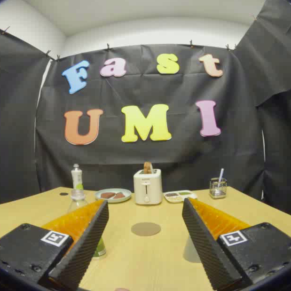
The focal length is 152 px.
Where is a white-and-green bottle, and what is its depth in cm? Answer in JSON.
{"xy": [76, 177], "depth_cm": 72.6}
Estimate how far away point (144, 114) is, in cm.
105.2
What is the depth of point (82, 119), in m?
1.056
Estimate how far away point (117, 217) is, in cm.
48.9
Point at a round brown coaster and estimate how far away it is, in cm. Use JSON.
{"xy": [146, 229], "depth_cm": 39.8}
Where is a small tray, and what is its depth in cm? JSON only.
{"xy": [179, 195], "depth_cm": 68.1}
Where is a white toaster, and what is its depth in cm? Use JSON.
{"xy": [147, 186], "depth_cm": 63.4}
